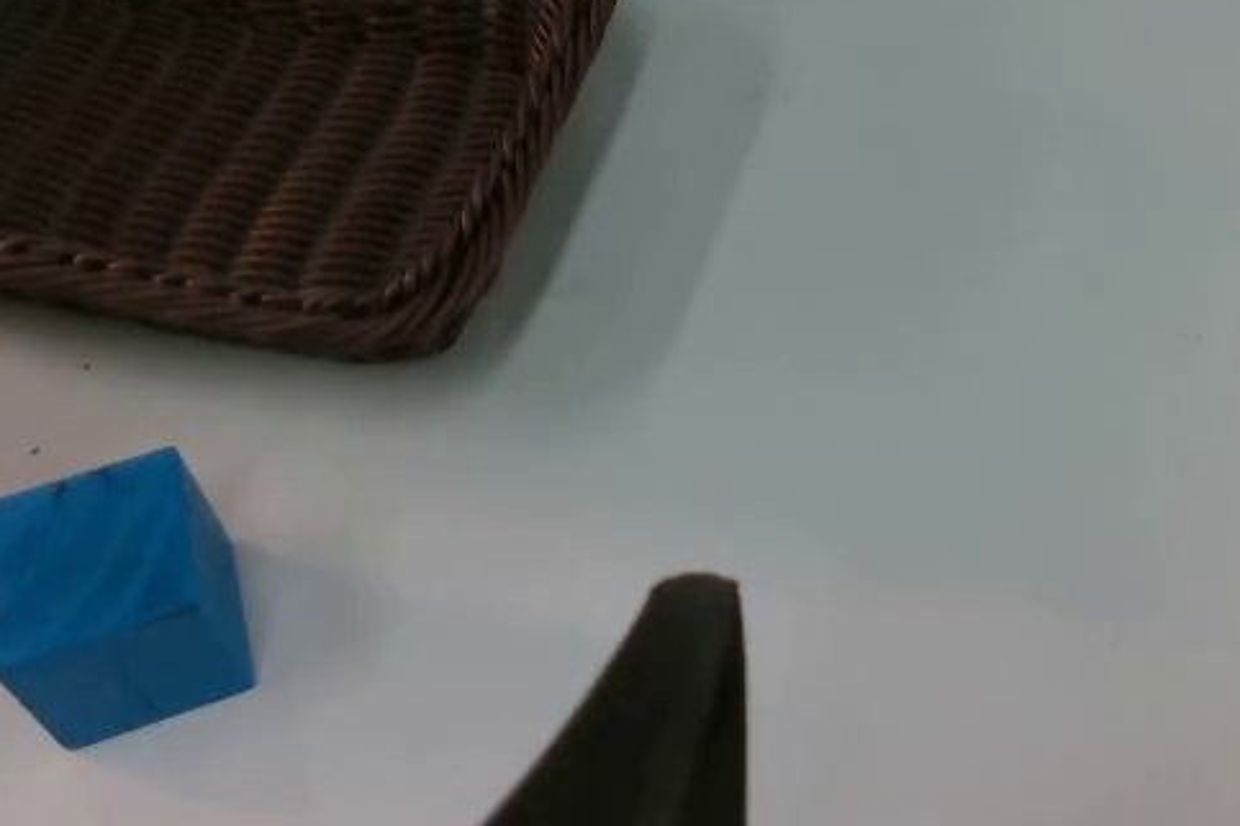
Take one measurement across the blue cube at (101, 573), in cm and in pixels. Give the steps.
Physical size ≈ 6.5 cm
Opposite edges: (72, 479), (147, 722)
Size in pixels = √((147 − 72)² + (722 − 479)²) = 254 px
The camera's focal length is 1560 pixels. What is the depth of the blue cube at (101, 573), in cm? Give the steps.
Distance from the camera = focal length × physical size / size in pixels = 1560 × 6.5 / 254 = 39.9 cm
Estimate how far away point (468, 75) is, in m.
0.549
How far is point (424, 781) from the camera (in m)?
0.399
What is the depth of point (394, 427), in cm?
46.9
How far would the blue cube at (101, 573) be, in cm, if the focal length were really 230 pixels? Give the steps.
Distance from the camera = focal length × physical size / size in pixels = 230 × 6.5 / 254 = 5.9 cm
